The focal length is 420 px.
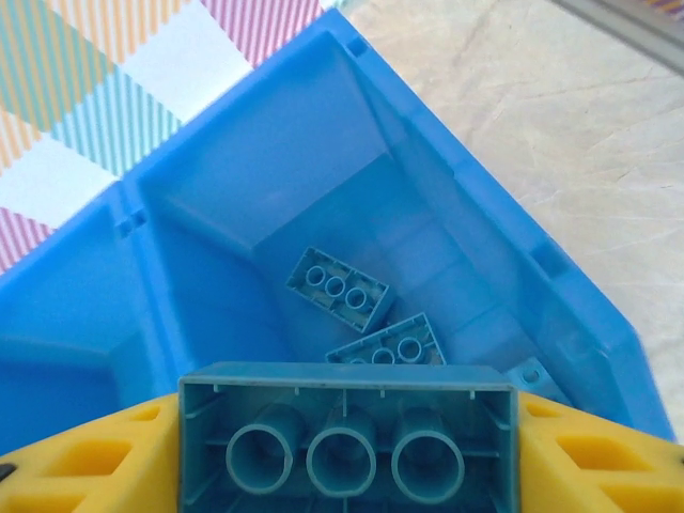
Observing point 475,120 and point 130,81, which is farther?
point 130,81

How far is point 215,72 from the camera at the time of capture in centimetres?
39.7

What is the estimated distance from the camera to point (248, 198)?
28.3 cm

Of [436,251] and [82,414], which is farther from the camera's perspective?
[82,414]

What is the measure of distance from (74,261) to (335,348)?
170 mm

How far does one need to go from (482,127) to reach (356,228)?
11.1cm

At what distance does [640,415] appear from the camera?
0.138 metres

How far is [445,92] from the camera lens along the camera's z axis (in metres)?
0.312

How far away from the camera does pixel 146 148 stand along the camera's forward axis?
1.371 ft

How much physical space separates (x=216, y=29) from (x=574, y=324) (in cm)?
37.2

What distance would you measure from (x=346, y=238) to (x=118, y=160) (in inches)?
10.43

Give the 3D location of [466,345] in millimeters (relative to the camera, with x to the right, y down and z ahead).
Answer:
(75, 51, 241)

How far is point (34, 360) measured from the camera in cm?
28.8

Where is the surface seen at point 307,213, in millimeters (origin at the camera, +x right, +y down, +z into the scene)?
(-22, -34, 315)

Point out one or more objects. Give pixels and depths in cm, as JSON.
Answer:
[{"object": "light blue brick", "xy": [347, 428], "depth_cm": 7.5}]

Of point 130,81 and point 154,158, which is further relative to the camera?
point 130,81

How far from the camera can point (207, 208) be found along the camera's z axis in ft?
0.891

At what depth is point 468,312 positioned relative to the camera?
0.810ft
